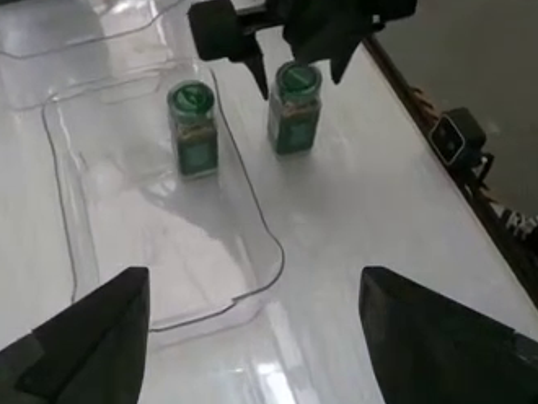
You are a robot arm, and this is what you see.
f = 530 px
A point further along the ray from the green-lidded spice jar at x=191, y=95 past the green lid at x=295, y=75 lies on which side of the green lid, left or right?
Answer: right
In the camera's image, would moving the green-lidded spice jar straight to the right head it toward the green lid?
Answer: yes
